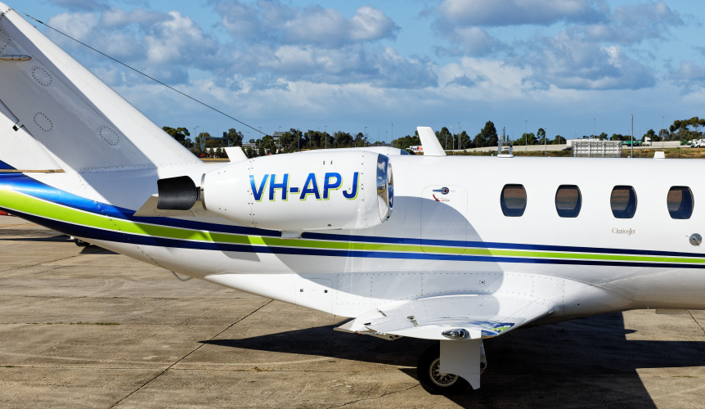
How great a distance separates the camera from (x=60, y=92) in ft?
37.6

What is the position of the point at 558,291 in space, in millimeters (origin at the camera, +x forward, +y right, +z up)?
(10410, 2687, -1137)

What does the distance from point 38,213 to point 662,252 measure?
8460 millimetres

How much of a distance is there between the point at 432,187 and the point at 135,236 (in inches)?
163

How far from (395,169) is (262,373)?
3.35 metres

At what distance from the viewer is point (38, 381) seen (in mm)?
11016

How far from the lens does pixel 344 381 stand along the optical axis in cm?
1088

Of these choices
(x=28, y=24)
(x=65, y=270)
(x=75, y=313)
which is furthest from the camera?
(x=65, y=270)

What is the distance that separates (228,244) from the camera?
36.6 ft

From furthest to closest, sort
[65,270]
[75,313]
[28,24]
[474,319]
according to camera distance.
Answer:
[65,270]
[75,313]
[28,24]
[474,319]

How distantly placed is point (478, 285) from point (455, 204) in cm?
112

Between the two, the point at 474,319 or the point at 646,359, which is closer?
the point at 474,319

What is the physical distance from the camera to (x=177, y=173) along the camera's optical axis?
11.4 metres

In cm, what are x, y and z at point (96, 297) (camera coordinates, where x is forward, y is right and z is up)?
(1711, -521, -192)

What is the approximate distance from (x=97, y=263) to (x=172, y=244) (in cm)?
1166

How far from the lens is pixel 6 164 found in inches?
456

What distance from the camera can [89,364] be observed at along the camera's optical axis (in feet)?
38.9

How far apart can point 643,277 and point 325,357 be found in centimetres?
473

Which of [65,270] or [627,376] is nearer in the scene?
[627,376]

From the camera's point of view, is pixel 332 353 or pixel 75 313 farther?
pixel 75 313

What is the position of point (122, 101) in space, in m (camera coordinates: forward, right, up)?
(11.79, -3.19, 1.42)

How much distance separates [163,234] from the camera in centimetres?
1137

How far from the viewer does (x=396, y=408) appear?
9.75 metres
